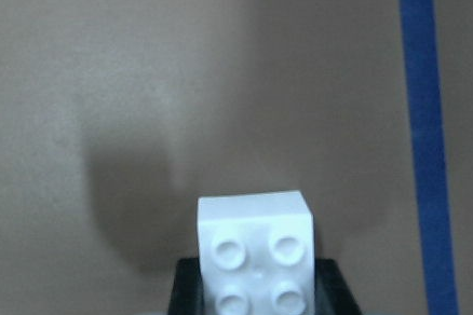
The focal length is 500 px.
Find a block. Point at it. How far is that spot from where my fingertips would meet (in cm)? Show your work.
Where the fingertips would meet: pixel (261, 283), depth ≈ 16.0 cm
Block: pixel (255, 236), depth ≈ 14.4 cm
Forward = object depth - fingertip depth = 14.4 - 16.0 = -1.6 cm
Right of the fingertips ≈ -0.3 cm
Down from the fingertips ≈ -1.9 cm
Distance = √(forward² + right² + down²) = √((-1.6)² + (-0.3)² + (-1.9)²) = 2.5 cm
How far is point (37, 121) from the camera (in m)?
0.154
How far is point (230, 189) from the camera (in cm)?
16.0
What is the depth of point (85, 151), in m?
0.156
